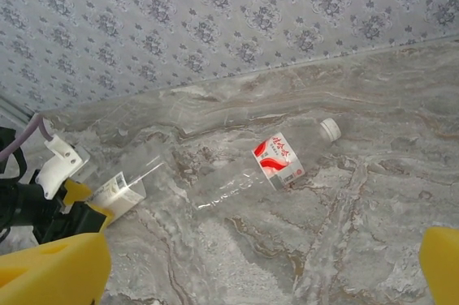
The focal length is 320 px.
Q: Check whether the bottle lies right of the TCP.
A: yes
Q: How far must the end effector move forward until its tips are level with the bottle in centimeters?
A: ~28.7 cm
